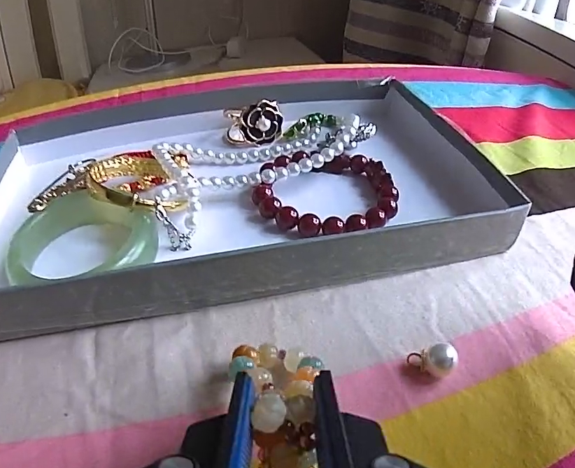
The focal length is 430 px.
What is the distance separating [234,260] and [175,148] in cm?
12.2

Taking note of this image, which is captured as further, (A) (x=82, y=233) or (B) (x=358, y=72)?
(B) (x=358, y=72)

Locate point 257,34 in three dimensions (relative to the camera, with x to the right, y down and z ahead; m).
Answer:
(-0.075, -0.516, 1.032)

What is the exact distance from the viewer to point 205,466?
7.6cm

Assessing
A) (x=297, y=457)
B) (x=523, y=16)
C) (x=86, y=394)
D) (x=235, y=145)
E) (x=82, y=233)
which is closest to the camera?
(x=297, y=457)

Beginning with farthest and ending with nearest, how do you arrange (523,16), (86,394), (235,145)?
(523,16), (235,145), (86,394)

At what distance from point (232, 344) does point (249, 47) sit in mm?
930

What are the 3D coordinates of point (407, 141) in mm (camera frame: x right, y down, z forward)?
(84, -67, 293)

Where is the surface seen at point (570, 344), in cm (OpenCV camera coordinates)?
(13.3, 4.8, 16.6)

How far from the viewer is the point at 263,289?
18.0 centimetres

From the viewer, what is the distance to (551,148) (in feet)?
1.047

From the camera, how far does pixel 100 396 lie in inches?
5.76

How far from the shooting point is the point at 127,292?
162mm

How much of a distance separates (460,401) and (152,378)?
0.120 m

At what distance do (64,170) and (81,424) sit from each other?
0.190 meters

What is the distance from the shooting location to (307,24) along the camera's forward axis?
1.050 meters

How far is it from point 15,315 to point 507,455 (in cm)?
20.3

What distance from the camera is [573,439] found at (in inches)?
5.13

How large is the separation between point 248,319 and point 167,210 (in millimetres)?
70

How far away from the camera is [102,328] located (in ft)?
0.560

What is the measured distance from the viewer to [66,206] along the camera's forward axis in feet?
0.678

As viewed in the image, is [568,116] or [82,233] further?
[568,116]

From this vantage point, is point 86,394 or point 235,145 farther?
point 235,145
